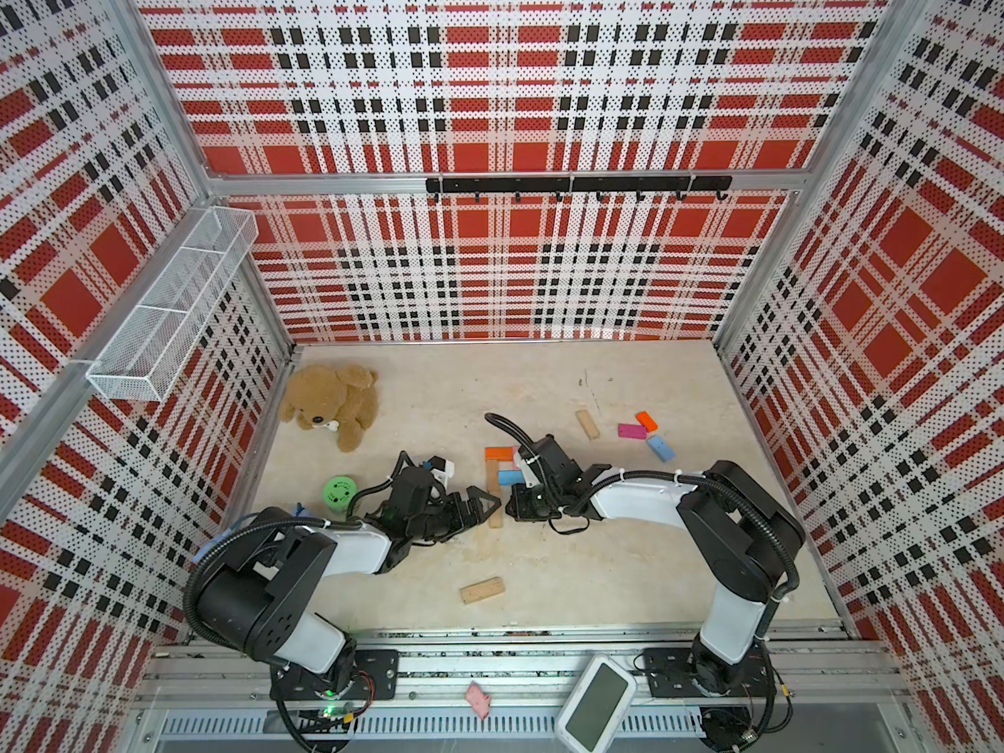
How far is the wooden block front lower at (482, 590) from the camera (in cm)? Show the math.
Real size: about 8.3 cm
Endpoints: (459, 596), (504, 583)
Size in the image = sqrt((504 - 459)^2 + (596 - 583)^2) = 47 px
Focal length: about 460 px
Depth = focal length * real size / size in the image = 460 * 8.3 / 47 = 81.2 cm
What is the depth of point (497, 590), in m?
0.834
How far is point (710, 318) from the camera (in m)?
1.211
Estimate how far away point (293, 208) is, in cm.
97.1
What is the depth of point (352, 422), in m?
1.015
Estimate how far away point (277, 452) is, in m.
1.033
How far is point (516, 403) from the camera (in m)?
1.116
